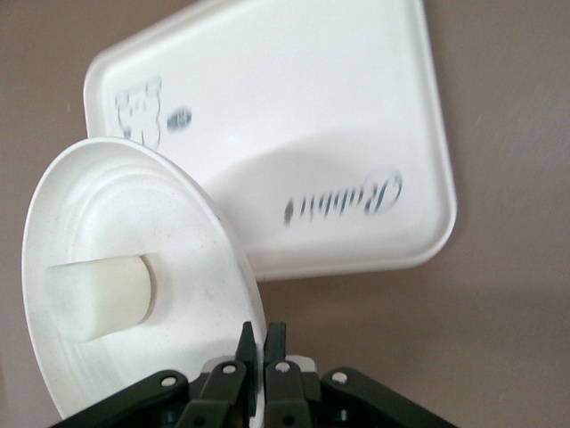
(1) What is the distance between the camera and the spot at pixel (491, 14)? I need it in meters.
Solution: roughly 0.203 m
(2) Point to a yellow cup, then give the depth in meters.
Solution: yellow cup not visible
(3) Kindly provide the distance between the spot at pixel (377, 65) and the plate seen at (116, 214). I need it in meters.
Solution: roughly 0.191 m
